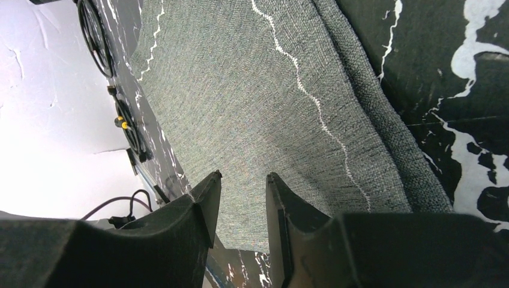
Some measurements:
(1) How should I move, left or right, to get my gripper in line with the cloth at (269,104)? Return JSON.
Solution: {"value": "right"}
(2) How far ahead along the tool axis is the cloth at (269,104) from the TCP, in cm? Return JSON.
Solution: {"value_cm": 3.5}
